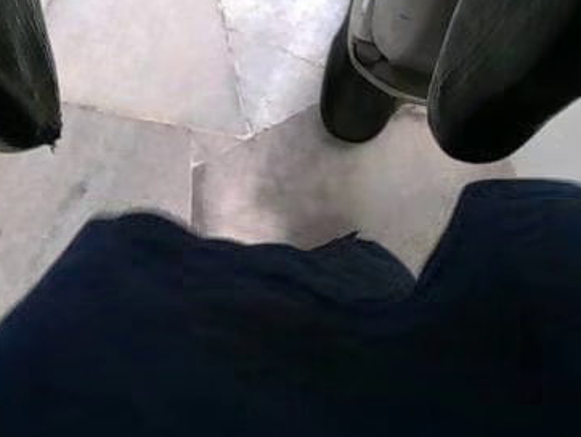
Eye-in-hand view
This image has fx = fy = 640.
Along the camera's viewing axis, pixel x=394, y=155 is 23 inches out.
In this image, the depth of pixel x=103, y=118 is roughly 23 inches.
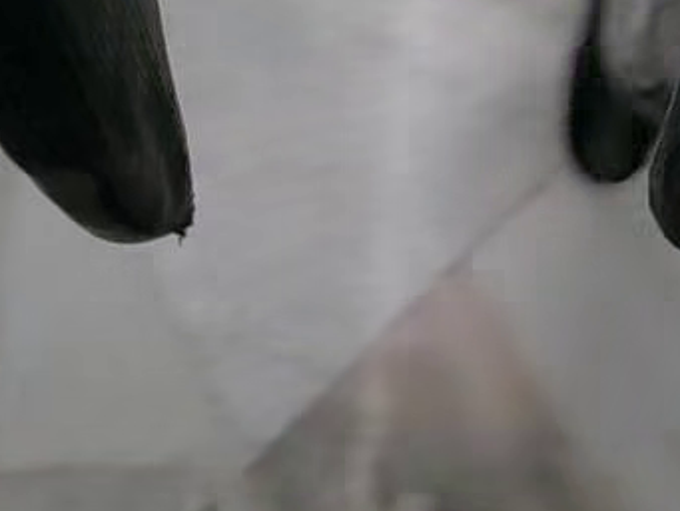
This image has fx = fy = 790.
Along the camera's viewing axis, pixel x=563, y=152 is 23 inches out.
In this image, the depth of pixel x=322, y=374 is roughly 24 inches.
